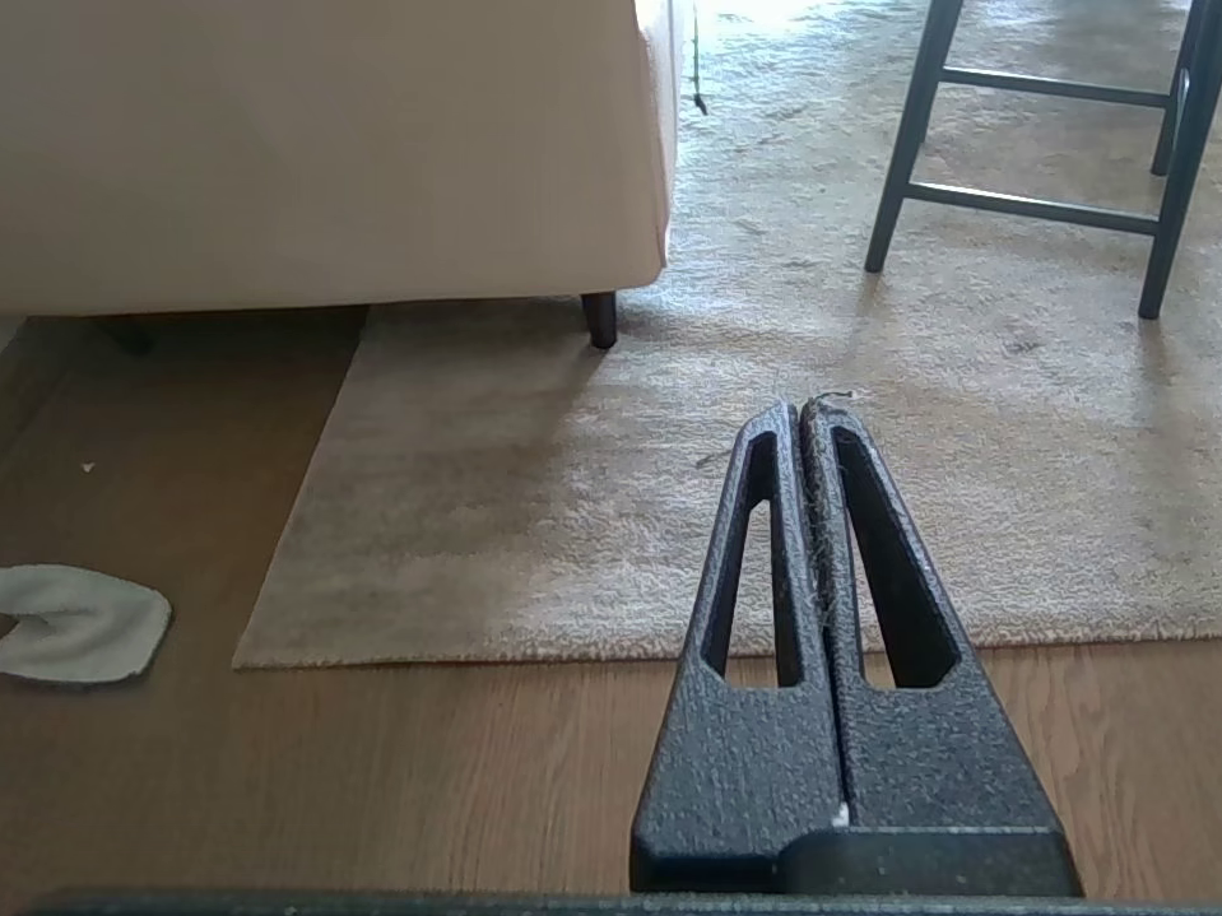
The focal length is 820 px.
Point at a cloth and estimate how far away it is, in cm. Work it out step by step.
Position in the image: (61, 619)
Endpoints: (45, 681), (60, 565)
Span in the image = √((60 - 45)² + (681 - 565)²) = 117 px
Real span ≈ 11.7 cm
Depth = focal length × real span / span in the image = 820 × 11.7 / 117 = 82.0 cm
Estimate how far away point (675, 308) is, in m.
1.135
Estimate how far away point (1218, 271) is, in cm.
114.4
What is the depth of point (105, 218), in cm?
85.6
